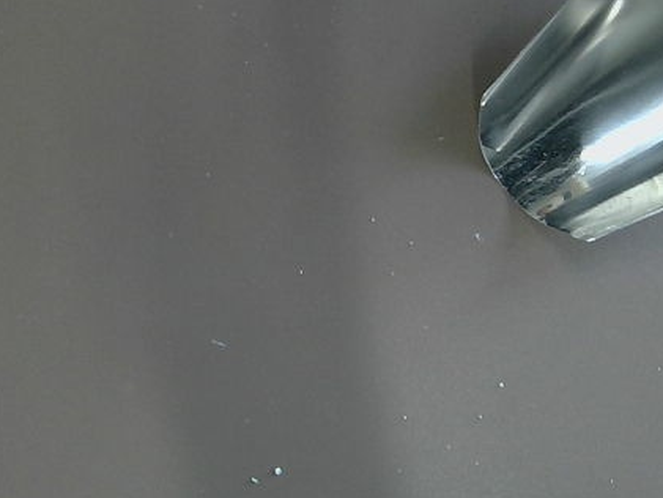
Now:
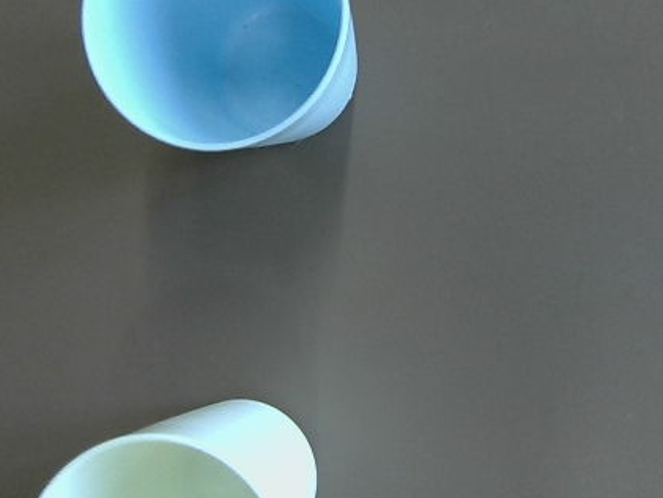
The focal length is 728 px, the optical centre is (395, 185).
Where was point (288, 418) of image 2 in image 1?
out of view
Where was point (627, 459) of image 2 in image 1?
out of view
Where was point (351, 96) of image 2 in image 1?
out of view
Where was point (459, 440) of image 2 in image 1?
out of view
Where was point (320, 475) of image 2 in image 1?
out of view
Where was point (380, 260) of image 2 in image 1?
out of view
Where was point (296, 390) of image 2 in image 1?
out of view
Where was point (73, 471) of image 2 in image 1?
out of view
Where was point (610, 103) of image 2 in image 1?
out of view
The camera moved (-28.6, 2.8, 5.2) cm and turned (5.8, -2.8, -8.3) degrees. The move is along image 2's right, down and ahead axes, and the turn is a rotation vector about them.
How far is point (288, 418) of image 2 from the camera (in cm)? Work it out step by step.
Same point in image 1: out of view, so can't triangulate
Estimated depth ≈ 27.8 cm
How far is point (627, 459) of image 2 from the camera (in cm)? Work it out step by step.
Same point in image 1: out of view, so can't triangulate
Estimated depth ≈ 26.4 cm
